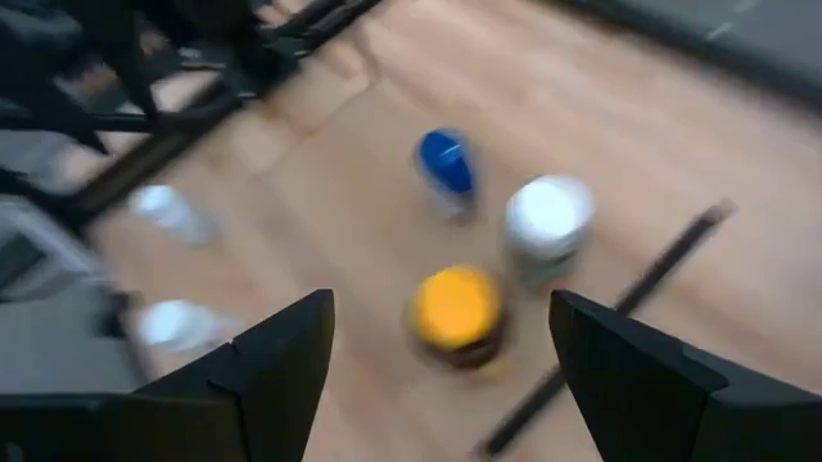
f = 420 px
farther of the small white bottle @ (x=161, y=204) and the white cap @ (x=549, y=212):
the small white bottle
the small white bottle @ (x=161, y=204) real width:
45mm
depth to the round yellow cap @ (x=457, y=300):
256mm
